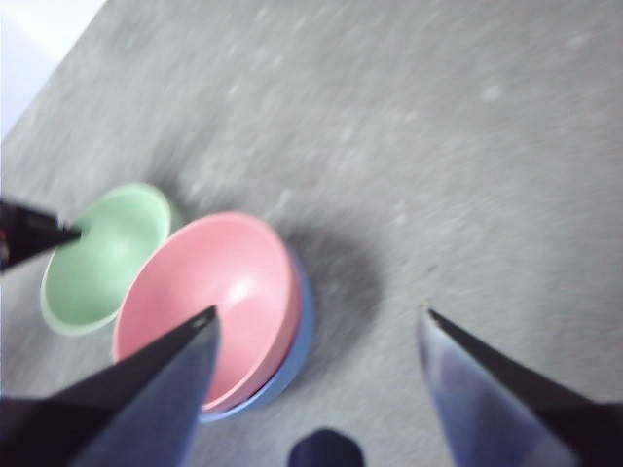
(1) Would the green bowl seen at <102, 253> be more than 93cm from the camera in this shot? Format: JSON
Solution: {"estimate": false}
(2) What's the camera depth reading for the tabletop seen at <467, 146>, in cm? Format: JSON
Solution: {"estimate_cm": 39.4}
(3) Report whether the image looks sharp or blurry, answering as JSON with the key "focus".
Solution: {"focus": "blurry"}
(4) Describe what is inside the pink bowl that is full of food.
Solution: The pink bowl is empty.
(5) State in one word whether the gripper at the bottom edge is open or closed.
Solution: Open
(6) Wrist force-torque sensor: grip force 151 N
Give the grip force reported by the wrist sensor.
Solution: 151 N
